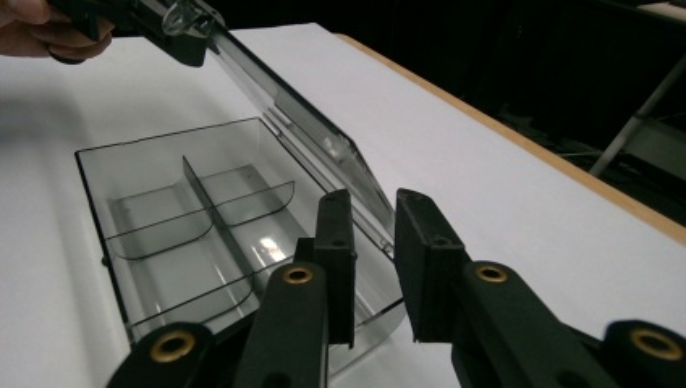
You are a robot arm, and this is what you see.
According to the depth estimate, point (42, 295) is 0.19 m from the camera.
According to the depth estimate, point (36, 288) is 0.19 m from the camera.
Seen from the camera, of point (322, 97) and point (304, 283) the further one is point (322, 97).
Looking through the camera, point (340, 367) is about 0.18 m away.
